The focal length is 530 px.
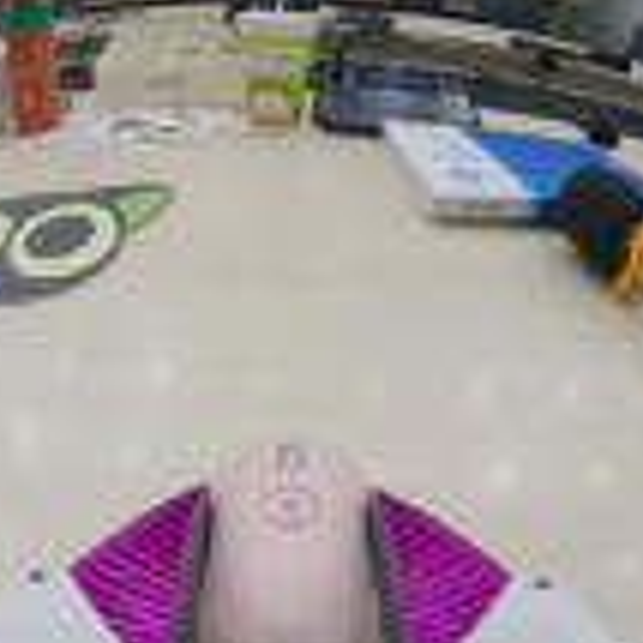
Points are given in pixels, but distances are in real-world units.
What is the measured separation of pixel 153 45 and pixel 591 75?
61.81 inches

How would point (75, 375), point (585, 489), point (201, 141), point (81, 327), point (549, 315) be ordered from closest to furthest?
point (585, 489) → point (75, 375) → point (81, 327) → point (549, 315) → point (201, 141)

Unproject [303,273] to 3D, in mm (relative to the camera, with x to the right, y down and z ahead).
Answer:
(-11, -31, 339)

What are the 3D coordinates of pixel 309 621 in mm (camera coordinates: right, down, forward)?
(-2, 83, 128)

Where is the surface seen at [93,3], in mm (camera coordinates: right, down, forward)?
(-1564, -2213, 2912)

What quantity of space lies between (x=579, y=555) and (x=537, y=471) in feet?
0.157

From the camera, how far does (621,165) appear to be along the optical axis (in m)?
0.515

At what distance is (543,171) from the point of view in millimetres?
459

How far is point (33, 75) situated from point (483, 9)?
117.27 inches

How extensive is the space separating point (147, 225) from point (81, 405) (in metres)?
0.182

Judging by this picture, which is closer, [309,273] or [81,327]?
[81,327]

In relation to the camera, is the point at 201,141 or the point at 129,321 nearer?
the point at 129,321

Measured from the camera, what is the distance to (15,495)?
18.8 cm

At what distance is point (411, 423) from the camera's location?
0.801 ft

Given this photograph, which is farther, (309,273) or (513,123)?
(513,123)

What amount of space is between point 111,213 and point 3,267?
10.1cm

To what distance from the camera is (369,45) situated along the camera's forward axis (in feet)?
4.935

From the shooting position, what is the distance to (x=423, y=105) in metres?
0.580

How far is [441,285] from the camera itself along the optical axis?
0.340 meters

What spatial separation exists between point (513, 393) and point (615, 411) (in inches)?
2.49

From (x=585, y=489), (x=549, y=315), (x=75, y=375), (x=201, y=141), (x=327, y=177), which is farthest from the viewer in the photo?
(x=201, y=141)

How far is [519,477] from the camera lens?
0.723 feet

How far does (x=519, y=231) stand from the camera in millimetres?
412
